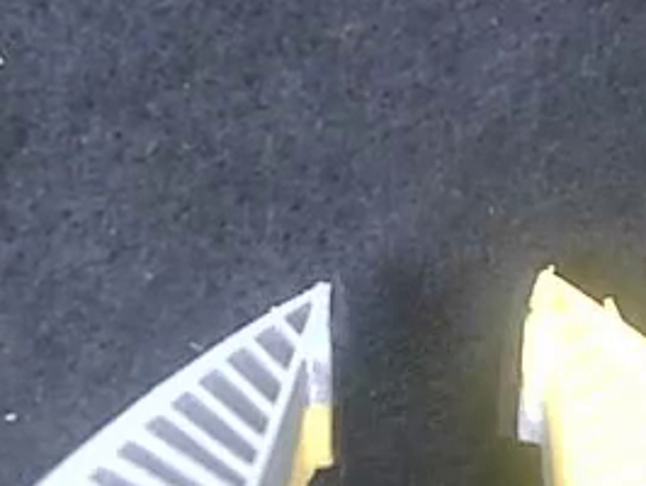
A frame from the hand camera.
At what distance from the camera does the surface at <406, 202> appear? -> I'd say 0.133 m.
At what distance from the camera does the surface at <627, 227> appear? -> I'd say 0.133 m.
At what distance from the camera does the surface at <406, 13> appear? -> I'd say 0.131 m.
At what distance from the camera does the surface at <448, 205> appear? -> I'd say 0.133 m.
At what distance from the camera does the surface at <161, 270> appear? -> I'd say 0.134 m.
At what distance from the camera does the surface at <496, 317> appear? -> I'd say 0.135 m.
